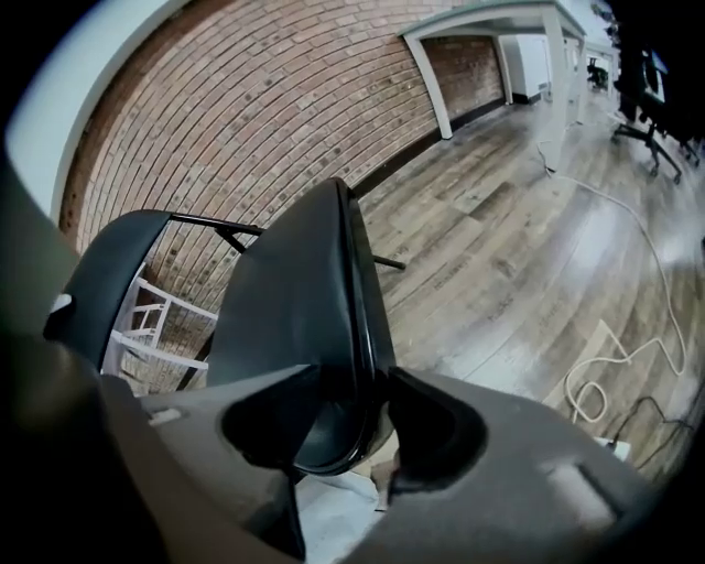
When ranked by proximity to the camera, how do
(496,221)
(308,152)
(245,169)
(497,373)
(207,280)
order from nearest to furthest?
(497,373) < (496,221) < (245,169) < (308,152) < (207,280)

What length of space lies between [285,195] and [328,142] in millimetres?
348

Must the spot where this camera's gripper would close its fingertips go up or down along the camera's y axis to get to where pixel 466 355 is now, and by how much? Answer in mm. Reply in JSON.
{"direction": "down", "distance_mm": 145}

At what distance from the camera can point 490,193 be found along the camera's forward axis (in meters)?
0.543

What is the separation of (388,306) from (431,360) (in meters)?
0.225

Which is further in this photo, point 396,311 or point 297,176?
point 297,176

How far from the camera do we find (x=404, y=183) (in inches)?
32.74

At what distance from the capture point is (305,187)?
31.22 inches

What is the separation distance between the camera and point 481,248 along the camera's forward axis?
0.486 m

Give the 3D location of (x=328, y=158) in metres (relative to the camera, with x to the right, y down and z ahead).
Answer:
(-0.139, -0.646, 0.739)

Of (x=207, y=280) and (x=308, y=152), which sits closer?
(x=308, y=152)

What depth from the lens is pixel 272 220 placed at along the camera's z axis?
82.8 centimetres

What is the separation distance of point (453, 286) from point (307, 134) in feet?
2.971

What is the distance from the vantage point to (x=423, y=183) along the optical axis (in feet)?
2.499

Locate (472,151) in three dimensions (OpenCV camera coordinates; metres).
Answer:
(0.667, -0.757, 0.694)

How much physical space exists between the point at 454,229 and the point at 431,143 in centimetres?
80.4

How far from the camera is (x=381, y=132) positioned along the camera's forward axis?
0.741 metres

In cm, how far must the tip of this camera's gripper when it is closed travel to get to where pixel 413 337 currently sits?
43.5

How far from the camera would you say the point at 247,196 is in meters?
0.685

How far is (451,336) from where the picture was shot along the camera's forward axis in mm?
431

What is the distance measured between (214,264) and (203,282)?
0.512 feet

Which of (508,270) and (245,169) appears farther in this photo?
(245,169)

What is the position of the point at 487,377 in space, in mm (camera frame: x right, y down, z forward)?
(344, 246, 335)

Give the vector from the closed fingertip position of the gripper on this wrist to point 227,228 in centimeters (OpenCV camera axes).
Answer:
(-29.2, -18.0, 21.7)

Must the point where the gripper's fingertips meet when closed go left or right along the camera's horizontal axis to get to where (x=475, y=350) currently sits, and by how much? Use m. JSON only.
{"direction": "right", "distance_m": 0.333}

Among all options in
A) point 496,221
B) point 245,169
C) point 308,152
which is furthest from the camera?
point 308,152

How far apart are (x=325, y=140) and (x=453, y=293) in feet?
2.919
